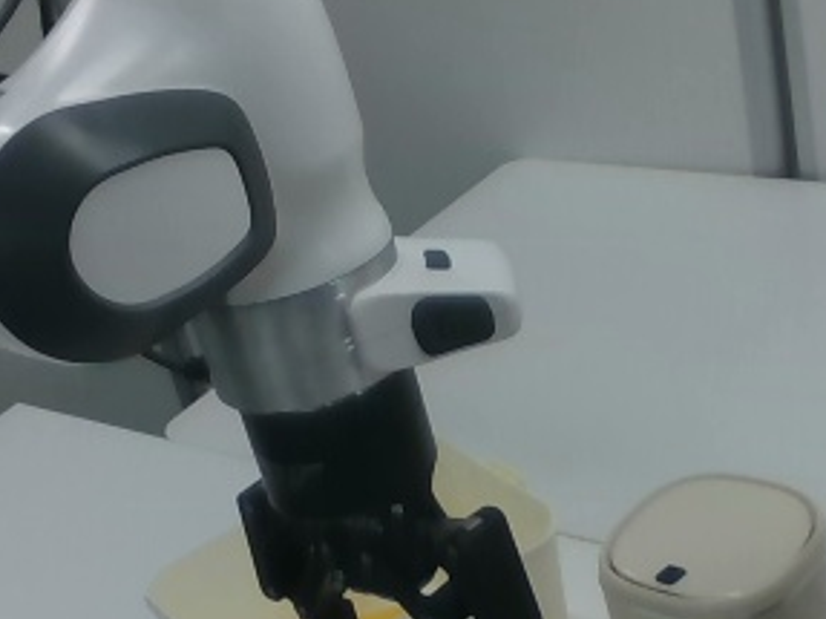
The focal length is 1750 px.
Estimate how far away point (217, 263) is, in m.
0.612
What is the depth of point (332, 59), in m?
0.650
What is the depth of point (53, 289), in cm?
58.4
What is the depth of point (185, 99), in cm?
60.7
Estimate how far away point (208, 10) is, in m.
0.612
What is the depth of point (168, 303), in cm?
60.7
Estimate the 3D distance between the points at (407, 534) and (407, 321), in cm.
9.5
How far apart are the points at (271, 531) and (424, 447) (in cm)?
10.2
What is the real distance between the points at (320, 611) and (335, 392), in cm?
15.6
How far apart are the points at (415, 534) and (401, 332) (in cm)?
9.0
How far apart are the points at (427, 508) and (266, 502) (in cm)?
9.5
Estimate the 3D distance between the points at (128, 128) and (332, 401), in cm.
15.2
